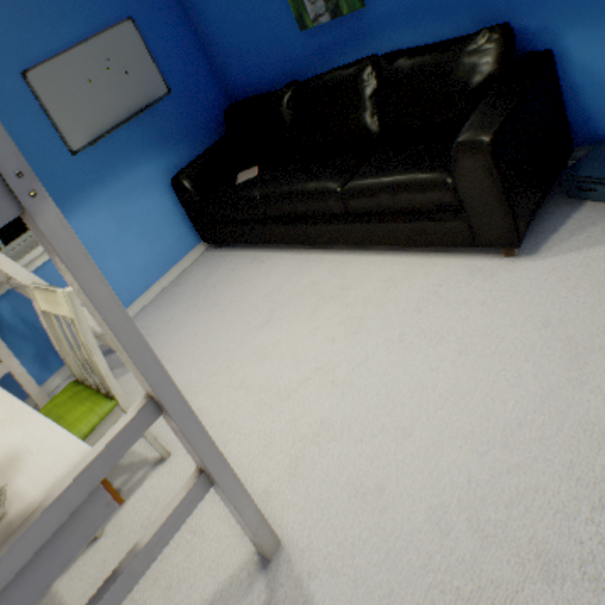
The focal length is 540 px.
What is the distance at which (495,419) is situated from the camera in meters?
2.14

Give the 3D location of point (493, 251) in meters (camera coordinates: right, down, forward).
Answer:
(0.95, -0.28, 2.92)

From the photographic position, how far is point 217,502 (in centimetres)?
231

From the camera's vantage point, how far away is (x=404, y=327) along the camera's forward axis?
2717mm

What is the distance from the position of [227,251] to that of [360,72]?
1670mm

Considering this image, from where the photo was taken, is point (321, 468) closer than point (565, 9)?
Yes

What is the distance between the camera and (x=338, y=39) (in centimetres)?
353

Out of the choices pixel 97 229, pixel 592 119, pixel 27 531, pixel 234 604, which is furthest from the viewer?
pixel 97 229

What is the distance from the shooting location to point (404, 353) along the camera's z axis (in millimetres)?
2582

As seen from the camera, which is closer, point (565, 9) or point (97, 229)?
point (565, 9)

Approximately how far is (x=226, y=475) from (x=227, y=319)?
1660 mm

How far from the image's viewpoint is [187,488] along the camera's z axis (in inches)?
69.3

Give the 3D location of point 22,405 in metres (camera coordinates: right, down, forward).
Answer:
(-1.05, 0.38, 1.95)

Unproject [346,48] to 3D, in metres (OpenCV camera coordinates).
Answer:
(0.29, -1.71, 3.54)

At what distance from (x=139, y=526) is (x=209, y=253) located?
2.39 metres

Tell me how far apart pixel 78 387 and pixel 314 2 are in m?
2.77

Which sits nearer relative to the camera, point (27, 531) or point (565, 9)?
point (27, 531)

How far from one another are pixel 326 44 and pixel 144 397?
2.92m

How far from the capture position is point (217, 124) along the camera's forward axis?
4.38m

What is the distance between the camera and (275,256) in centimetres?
382

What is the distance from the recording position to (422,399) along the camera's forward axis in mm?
2335

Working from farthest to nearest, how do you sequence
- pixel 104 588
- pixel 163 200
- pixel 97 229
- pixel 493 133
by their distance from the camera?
pixel 163 200, pixel 97 229, pixel 493 133, pixel 104 588

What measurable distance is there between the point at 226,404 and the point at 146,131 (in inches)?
88.9
